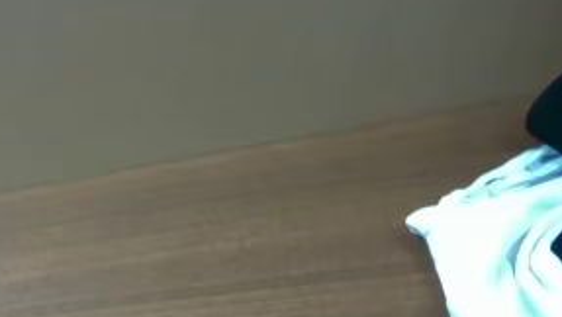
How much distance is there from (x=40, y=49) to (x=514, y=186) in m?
0.417

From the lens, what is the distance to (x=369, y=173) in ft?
1.752

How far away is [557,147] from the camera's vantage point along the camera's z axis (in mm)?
486

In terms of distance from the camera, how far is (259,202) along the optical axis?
1.717ft

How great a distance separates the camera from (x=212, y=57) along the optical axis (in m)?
0.586

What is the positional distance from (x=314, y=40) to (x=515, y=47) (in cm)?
17.5

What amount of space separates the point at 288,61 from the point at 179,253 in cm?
21.4

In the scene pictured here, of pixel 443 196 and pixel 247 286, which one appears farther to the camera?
pixel 443 196

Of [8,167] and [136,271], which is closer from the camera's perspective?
[136,271]

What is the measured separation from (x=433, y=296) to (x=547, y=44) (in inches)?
12.11

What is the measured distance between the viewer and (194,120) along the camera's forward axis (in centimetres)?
61.6

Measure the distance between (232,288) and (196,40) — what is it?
9.91 inches

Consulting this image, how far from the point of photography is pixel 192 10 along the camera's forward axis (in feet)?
1.852

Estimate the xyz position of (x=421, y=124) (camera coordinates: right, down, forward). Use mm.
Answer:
(124, -30, 599)

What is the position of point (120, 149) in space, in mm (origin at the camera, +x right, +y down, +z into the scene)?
(-163, -9, 628)

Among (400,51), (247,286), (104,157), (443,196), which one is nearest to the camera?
(247,286)

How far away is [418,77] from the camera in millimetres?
604

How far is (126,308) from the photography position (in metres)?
0.426

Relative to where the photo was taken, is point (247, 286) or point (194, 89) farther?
point (194, 89)

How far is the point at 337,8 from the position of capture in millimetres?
570

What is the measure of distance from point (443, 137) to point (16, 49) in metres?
0.394

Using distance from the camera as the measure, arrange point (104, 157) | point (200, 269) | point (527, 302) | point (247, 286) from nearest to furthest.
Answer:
point (527, 302) < point (247, 286) < point (200, 269) < point (104, 157)

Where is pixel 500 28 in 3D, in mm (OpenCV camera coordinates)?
(185, -112, 586)
